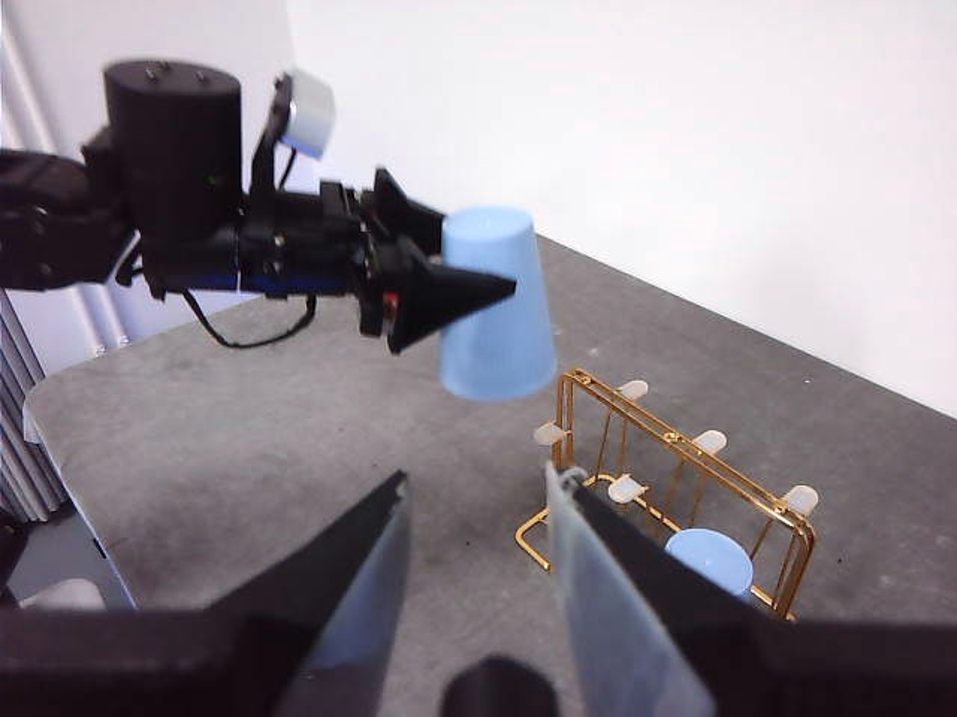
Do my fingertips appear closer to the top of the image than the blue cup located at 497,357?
Nope.
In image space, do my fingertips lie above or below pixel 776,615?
Above.
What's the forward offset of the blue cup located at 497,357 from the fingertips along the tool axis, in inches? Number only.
11.6
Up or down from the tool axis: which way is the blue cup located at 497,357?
down
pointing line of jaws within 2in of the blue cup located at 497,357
Nope.
